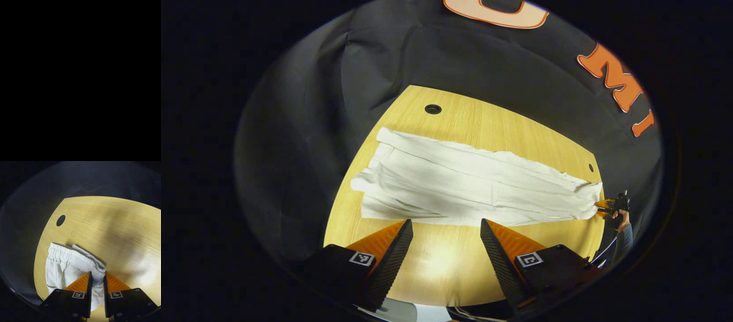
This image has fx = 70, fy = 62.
i need the depth for the point at (57, 210)
Give it in millimeters. Just the number.
343
Next, the distance between the point at (102, 258) and the elastic waist at (73, 257). Give it in millimeters. Just the number.
66
Which sits in front relative to the camera, the elastic waist at (73, 257) or the point at (57, 199)?
elastic waist at (73, 257)
Compute the norm of the vector from the point at (107, 263) to the point at (63, 228). Give it in millimeters. Just the number.
198
What's the depth to the point at (63, 228) in millimeters? Just the number.
255
How far back from the lens is the point at (98, 251) in millimeters? Just the number.
158
What's the distance from my viewpoint to the point at (62, 281) in millimeters? Just the number.
157
i need the depth for the point at (102, 258)
Give it in millimeters. Just the number.
148
